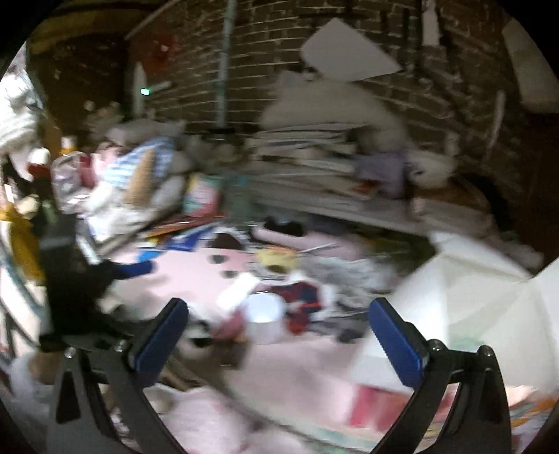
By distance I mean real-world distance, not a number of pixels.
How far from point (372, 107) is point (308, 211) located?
0.304 metres

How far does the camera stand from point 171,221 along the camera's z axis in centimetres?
41.2

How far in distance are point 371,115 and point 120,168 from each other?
547mm

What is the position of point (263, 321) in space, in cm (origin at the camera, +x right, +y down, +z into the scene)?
(-1.5, 8.6, 20.3)

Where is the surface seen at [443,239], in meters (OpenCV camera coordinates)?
(0.193, 0.003, 0.197)

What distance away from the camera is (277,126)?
47.3 cm

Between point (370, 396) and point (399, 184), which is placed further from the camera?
point (399, 184)

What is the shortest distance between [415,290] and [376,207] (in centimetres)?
22.0

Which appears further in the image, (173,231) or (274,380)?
(173,231)

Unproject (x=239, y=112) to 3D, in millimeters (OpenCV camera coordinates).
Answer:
(-158, -491, 732)

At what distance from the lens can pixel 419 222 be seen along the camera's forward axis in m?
0.302

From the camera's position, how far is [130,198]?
1.007ft

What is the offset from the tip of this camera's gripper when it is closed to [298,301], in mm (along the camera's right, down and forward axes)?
(21, 37, 106)

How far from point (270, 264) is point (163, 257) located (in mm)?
194

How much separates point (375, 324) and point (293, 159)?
0.395 metres

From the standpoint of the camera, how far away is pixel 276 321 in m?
0.209

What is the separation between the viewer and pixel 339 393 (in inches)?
7.01

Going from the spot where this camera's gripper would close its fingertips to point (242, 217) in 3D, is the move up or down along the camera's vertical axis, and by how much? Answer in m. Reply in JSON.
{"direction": "up", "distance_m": 0.074}

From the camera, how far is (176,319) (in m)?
0.094

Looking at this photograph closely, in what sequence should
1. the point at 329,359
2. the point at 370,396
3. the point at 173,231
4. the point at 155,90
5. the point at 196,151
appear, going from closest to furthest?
1. the point at 370,396
2. the point at 329,359
3. the point at 173,231
4. the point at 196,151
5. the point at 155,90

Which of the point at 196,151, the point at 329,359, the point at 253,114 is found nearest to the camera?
the point at 329,359

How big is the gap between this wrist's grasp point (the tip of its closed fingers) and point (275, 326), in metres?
0.101

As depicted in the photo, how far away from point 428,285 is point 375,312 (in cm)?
8.7

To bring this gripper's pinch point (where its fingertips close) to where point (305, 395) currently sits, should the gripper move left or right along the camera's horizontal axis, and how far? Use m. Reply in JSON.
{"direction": "right", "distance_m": 0.026}

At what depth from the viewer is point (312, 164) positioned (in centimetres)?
40.6

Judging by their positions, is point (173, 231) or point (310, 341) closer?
point (310, 341)

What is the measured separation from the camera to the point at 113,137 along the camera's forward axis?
0.482 metres
